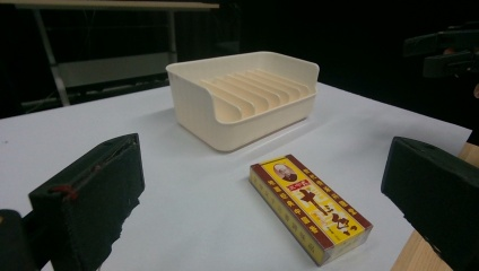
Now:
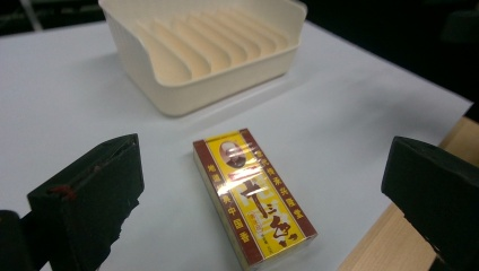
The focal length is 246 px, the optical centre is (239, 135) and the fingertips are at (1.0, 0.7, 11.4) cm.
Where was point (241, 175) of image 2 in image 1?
[297, 186]
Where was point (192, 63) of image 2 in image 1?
[241, 107]
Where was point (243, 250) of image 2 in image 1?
[315, 238]
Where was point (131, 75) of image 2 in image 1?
[184, 123]
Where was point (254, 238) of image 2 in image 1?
[322, 230]
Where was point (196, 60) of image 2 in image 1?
[243, 104]
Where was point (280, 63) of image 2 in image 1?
[304, 108]
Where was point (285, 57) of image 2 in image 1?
[307, 102]
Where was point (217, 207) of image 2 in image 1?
[280, 213]
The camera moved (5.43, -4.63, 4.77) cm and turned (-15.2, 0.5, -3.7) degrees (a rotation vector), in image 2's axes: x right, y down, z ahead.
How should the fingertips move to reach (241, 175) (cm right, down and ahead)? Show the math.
Match in image 1: (297, 186)
Lens distortion: small
Corrected for the turn = (297, 186) rotated by (15.2, -0.5, 3.7) degrees = (292, 123)
Parallax in y = 123 - 175 = -52 px
Pixels from centre = 123 - 135 = -12 px
Depth = (focal length * move down - pixels from centre * move ahead) / parallax = (246 * (-4.63) - (-12) * 4.77) / (-52) = (-1138.98 - (-57.24)) / (-52) = -1081.74 / (-52) = 20.8 cm
Right of the camera = (x - centre x) * depth / focal length = (241 - 239) * 20.8 / 246 = 0.2 cm
Down from the camera = (y - centre y) * depth / focal length = (175 - 135) * 20.8 / 246 = 3.4 cm
From the fingertips = (right, down, depth) - fingertips = (0.2, 3.4, 20.8) - (1.0, 0.7, 11.4) = (-0.8, 2.7, 9.4) cm
If I closed now, would that point be between the fingertips? no
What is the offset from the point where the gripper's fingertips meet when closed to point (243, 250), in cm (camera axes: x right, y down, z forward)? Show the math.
Match in image 1: (315, 238)
Lens distortion: small
Corrected for the turn = (315, 238) rotated by (15.2, -0.5, 3.7) degrees = (303, 172)
Parallax in y = 172 - 250 = -78 px
Pixels from centre = 172 - 135 = 37 px
Depth = (focal length * move down - pixels from centre * move ahead) / parallax = (246 * (-4.63) - 37 * 4.77) / (-78) = (-1138.98 - 176.49) / (-78) = -1315.47 / (-78) = 16.9 cm
Right of the camera = (x - centre x) * depth / focal length = (243 - 239) * 16.9 / 246 = 0.3 cm
Down from the camera = (y - centre y) * depth / focal length = (250 - 135) * 16.9 / 246 = 7.9 cm
From the fingertips = (right, down, depth) - fingertips = (0.3, 7.9, 16.9) - (1.0, 0.7, 11.4) = (-0.7, 7.2, 5.5) cm
If I closed now, would that point be between the fingertips? no
